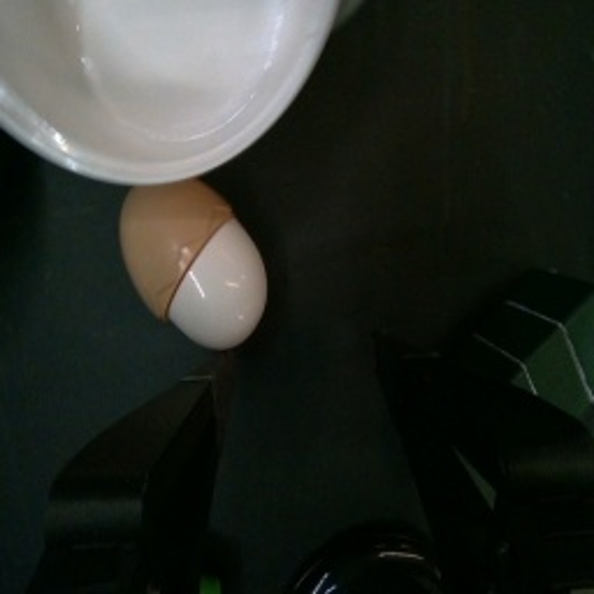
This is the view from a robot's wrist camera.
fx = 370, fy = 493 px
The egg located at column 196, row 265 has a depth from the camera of 5.2 inches.
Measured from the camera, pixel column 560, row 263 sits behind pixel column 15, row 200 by 1.6 inches.
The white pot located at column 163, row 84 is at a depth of 5.8 inches.
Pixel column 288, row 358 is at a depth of 7.1 inches.
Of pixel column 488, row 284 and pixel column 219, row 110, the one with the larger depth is pixel column 488, row 284.
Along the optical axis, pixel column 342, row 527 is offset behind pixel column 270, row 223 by 1.4 inches.
